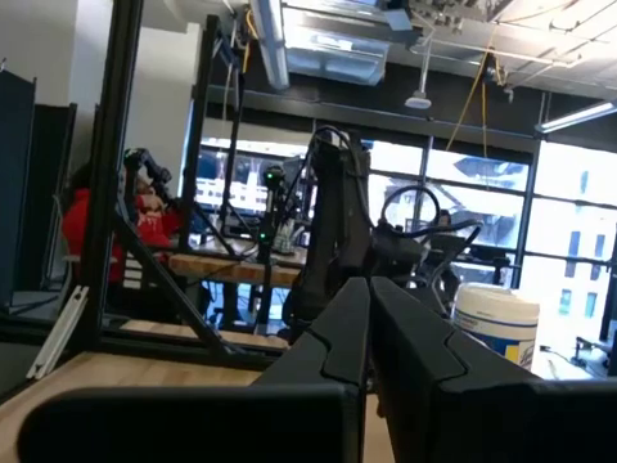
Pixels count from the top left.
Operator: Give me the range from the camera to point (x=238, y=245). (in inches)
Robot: 85.0 inches
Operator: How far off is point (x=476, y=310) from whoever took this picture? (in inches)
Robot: 20.1 inches
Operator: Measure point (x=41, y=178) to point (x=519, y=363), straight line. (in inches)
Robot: 152.2 inches
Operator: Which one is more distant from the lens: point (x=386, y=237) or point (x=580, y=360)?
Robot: point (x=580, y=360)
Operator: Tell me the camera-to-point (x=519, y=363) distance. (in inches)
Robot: 19.4 inches
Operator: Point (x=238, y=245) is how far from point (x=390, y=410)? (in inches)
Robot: 82.9 inches
